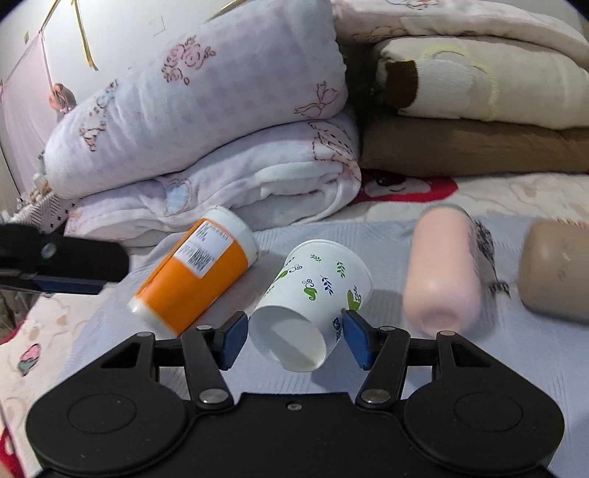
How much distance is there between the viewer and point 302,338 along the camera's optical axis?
0.134 m

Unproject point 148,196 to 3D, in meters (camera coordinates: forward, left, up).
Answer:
(0.426, 0.258, 0.104)

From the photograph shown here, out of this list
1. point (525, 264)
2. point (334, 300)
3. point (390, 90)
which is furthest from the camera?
point (390, 90)

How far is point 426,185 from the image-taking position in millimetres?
423

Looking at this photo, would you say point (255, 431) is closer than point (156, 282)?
Yes

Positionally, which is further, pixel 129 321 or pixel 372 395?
pixel 129 321

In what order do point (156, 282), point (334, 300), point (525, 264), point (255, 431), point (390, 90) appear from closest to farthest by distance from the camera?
point (255, 431), point (334, 300), point (525, 264), point (156, 282), point (390, 90)

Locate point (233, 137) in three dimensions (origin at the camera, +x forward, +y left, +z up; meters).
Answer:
(0.361, 0.089, 0.169)

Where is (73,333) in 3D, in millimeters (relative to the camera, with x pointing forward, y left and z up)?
(321, 360, -127)

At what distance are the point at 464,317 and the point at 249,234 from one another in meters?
0.211

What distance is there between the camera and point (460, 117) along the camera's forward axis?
359 millimetres

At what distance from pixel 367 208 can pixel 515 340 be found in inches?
10.82

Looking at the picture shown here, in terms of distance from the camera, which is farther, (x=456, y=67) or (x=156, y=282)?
(x=456, y=67)

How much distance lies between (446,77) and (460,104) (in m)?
0.053

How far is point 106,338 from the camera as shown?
0.909ft

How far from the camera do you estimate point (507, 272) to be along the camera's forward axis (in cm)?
21.1

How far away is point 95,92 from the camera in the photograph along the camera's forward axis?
37.2 cm

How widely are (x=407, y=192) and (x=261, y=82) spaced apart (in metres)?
0.285

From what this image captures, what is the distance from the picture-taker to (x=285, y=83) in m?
0.295

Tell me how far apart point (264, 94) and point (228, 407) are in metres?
0.347

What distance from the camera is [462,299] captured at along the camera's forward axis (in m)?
0.157

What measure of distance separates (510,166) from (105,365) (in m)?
0.568

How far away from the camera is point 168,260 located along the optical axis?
24.8cm
